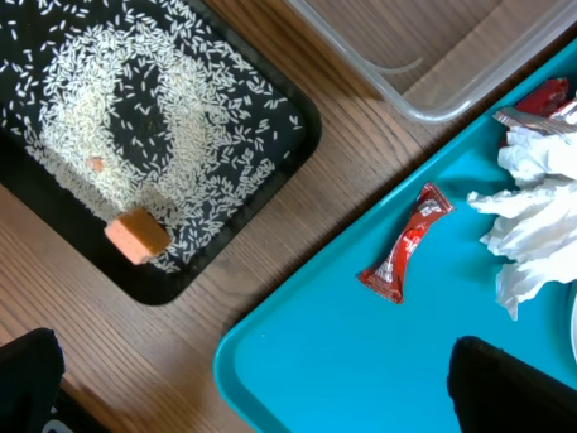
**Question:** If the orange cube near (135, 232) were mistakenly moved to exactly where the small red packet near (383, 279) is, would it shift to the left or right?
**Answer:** Right.

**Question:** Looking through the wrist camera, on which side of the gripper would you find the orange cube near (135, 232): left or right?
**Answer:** Left.

